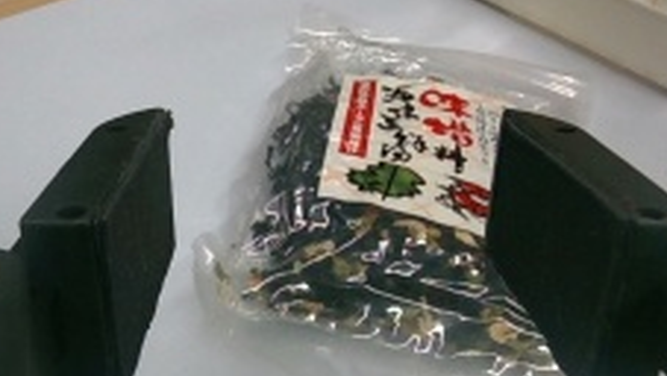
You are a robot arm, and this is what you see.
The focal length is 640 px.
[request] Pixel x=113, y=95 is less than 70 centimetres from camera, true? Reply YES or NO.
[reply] YES
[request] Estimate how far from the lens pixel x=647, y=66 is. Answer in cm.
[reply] 43.5 centimetres
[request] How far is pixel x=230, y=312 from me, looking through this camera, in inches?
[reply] 9.7 inches
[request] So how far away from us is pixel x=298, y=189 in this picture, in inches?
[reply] 11.1 inches
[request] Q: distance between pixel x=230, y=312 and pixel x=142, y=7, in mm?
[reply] 267 millimetres
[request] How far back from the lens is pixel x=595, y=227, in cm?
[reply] 8.5 centimetres
